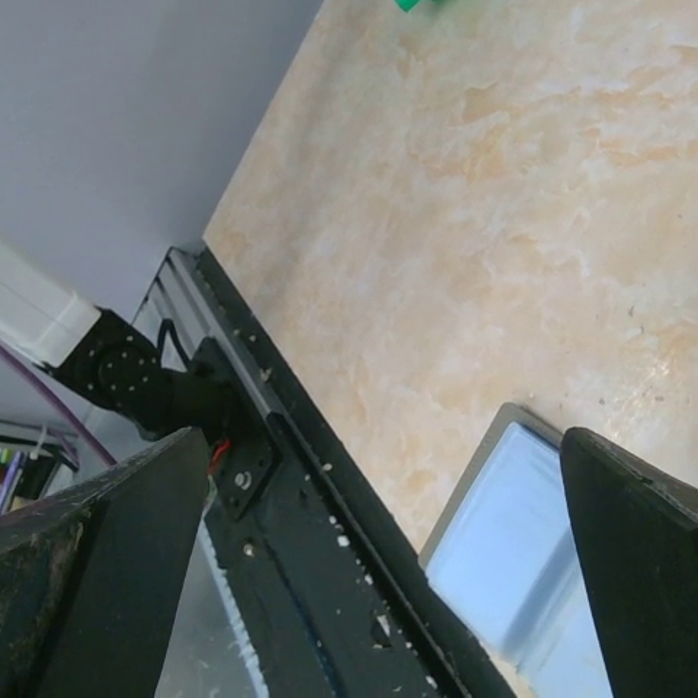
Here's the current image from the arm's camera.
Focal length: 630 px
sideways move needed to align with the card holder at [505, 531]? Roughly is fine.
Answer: 5 centimeters right, more or less.
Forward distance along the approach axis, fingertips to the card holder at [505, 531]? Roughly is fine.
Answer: Around 5 centimeters to go.
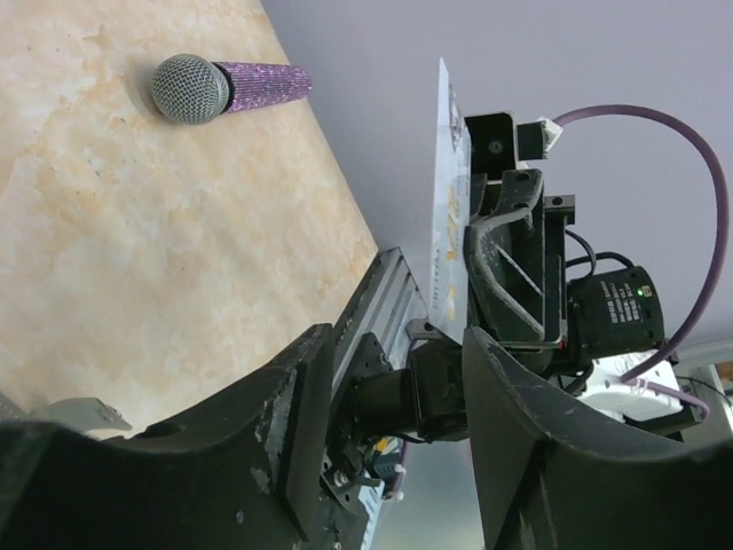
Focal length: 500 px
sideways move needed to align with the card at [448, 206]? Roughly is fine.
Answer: 2 centimeters right, more or less.
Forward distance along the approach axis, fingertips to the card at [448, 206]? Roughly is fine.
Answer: Around 4 centimeters to go.
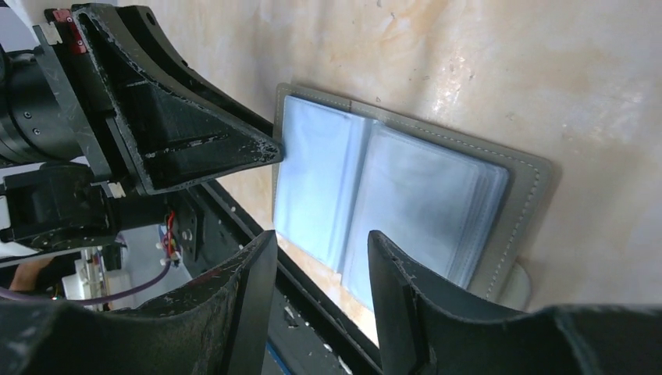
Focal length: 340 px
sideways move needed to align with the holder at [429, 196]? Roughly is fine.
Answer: 5 centimeters right, more or less.
